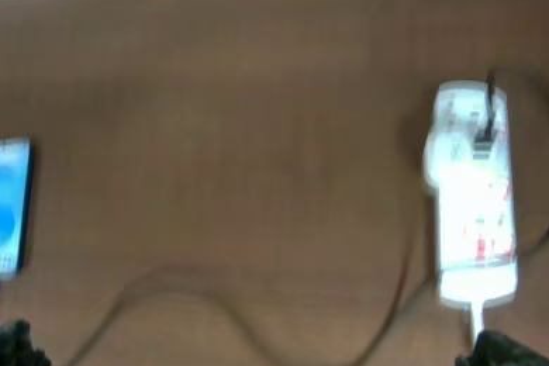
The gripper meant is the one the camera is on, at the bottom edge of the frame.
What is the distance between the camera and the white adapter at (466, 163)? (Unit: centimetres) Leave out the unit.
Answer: 40.5
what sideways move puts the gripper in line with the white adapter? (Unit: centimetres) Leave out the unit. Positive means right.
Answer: 18.6
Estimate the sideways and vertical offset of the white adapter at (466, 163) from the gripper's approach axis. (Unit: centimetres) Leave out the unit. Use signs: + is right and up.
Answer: [18.6, -8.3]
